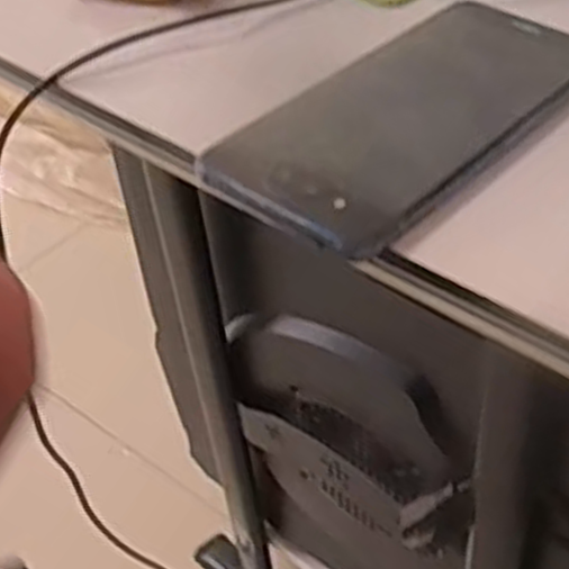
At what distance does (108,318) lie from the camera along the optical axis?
1.387 meters

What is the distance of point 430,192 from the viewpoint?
26.6 cm

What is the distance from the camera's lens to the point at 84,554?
94.9 centimetres

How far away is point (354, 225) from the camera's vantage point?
0.847 feet

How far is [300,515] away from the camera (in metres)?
0.791

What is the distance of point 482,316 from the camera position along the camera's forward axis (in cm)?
24.6

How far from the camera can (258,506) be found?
30.98 inches

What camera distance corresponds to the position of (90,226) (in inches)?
55.55

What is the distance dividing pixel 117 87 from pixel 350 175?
13.0 cm

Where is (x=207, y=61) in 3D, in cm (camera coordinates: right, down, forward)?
(-3.2, -9.3, 36.9)

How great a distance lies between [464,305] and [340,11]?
0.185 m

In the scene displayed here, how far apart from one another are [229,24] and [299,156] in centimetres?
11.0

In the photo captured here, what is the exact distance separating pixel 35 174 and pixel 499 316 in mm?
1327

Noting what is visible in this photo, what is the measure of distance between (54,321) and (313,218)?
1142 mm

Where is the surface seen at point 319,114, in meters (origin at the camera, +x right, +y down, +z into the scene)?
(0.012, -0.059, 0.302)

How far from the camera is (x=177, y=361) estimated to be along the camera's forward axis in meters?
0.732

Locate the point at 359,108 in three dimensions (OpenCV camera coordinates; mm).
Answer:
(26, -62, 302)
